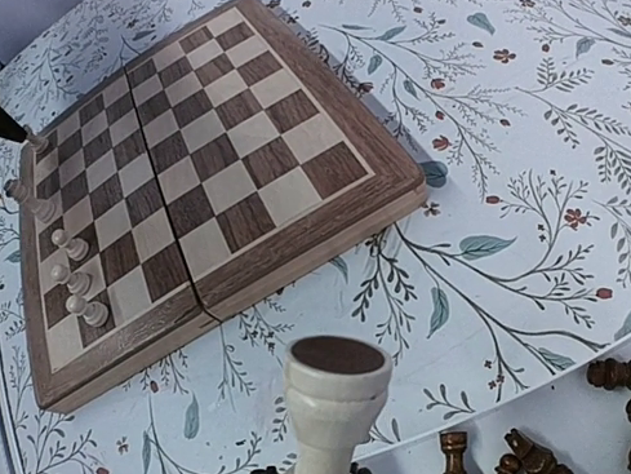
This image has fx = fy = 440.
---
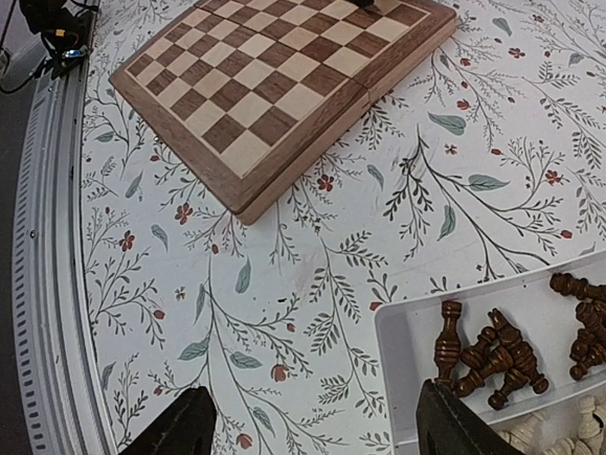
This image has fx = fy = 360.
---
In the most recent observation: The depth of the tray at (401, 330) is 8.6 inches.
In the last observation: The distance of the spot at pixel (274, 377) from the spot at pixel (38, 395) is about 10.0 inches.
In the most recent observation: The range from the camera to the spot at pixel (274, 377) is 8.9 inches.
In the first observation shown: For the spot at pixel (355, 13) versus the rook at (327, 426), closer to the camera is the rook at (327, 426).
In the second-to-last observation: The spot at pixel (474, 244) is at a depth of 9.3 inches.
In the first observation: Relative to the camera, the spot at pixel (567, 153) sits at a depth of 9.6 inches.
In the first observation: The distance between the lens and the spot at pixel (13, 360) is 11.5 inches.
